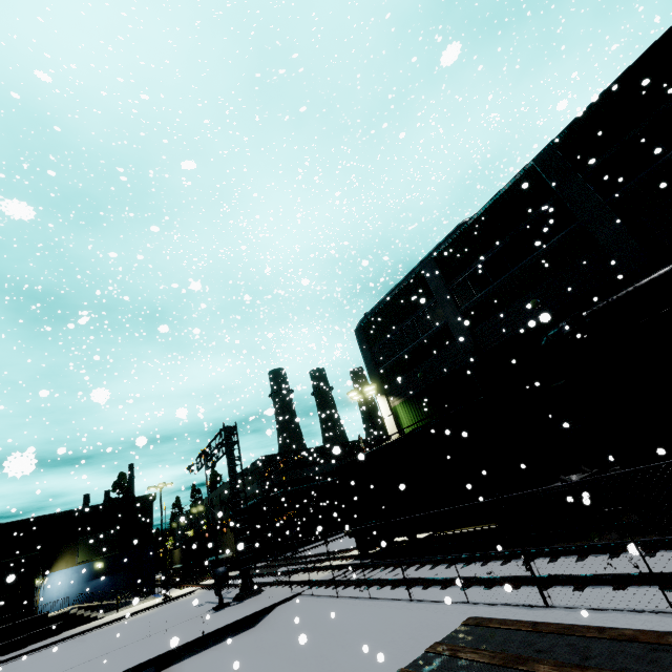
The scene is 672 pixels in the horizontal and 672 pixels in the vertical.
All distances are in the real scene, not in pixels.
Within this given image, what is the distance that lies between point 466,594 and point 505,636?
233 inches

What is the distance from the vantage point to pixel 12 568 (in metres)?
28.8

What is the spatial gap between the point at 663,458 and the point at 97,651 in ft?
84.6

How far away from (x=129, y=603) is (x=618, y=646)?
154ft

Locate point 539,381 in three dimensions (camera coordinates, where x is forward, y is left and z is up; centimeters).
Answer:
(1606, -971, -218)

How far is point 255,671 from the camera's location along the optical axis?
9117 millimetres

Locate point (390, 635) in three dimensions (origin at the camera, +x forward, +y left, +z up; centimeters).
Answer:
(812, -131, -724)

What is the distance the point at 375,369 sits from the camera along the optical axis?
82.9ft

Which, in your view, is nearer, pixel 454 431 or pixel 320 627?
pixel 320 627

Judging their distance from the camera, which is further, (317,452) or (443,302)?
(317,452)

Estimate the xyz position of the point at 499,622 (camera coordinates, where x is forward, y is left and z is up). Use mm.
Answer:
(3771, -1833, -3212)

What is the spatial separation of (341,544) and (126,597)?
26.1 m

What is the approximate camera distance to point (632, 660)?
2555 millimetres

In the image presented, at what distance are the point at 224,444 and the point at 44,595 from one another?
109 feet

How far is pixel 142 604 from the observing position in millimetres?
30531

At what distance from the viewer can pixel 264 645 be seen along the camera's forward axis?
10898 mm

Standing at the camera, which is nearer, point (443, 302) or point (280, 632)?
point (280, 632)

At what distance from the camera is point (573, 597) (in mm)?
6668

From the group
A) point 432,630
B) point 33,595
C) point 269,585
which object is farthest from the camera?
point 33,595

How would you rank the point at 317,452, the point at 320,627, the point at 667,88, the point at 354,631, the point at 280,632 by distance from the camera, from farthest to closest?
the point at 317,452 > the point at 667,88 > the point at 280,632 > the point at 320,627 > the point at 354,631

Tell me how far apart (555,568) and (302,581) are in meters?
12.1

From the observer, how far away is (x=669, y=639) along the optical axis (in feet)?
8.64

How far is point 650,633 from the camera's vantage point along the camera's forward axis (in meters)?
2.78
